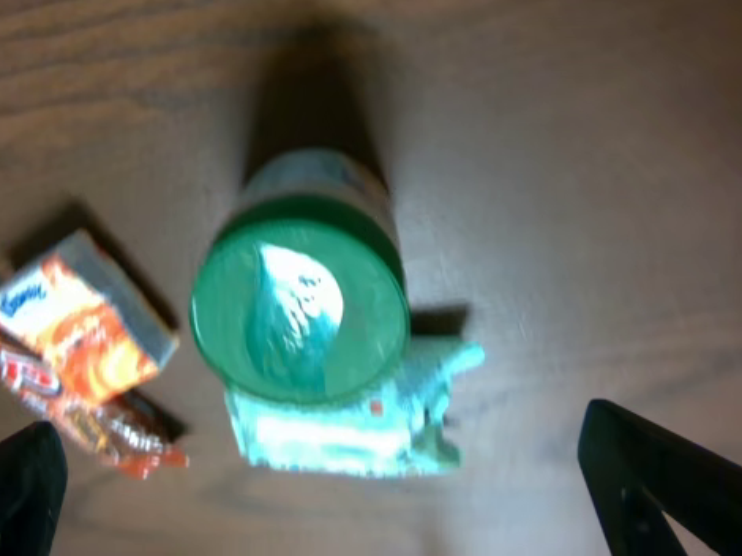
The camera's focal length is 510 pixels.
**Question:** Judging by the image, which way, down or up, should the green lid go to reach the green packet?
**Answer:** Down.

**Question:** Taking the green packet as the reference, is the green lid closer or farther from the camera's point of view?
**Answer:** Closer.

**Question:** Does the green lid measure under 10 cm across? True or false?
**Answer:** True.

